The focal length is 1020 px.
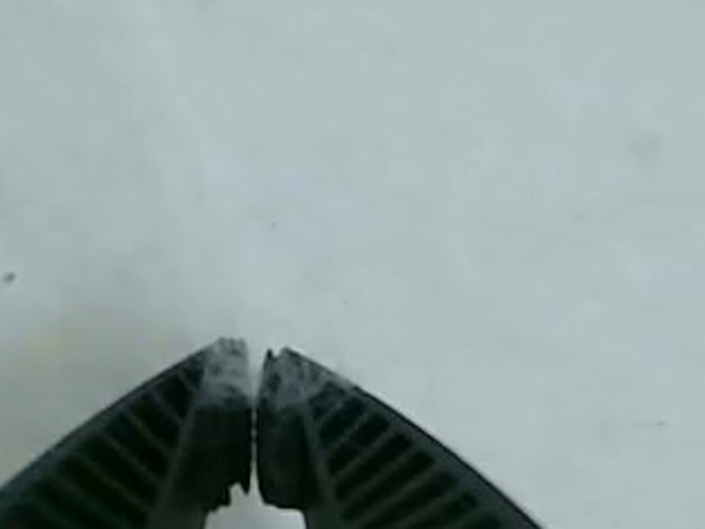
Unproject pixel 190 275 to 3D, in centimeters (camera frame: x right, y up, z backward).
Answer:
(-2.6, -0.2, -16.0)

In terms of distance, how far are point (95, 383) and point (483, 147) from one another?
0.239 feet

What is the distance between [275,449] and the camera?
0.410 feet

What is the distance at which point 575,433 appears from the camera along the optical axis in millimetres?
170

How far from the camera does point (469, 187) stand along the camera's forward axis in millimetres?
168

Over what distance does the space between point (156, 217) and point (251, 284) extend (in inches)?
0.72

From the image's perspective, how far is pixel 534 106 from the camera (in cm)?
17.1

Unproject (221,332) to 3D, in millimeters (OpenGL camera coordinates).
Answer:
(-21, -11, -160)

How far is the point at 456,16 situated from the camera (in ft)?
0.555

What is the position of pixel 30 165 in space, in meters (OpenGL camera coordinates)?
(-0.050, 0.015, -0.156)

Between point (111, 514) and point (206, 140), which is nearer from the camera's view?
point (111, 514)

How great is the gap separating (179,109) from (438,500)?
0.269ft

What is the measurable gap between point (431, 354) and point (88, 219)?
0.059 meters

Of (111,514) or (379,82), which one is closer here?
(111,514)

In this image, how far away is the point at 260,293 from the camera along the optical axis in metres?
0.162

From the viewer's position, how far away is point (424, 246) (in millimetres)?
167

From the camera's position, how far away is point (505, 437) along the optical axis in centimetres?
16.8

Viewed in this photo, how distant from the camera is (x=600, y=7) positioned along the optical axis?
0.174m

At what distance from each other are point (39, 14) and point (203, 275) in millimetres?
48

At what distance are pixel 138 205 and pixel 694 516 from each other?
10.4 cm
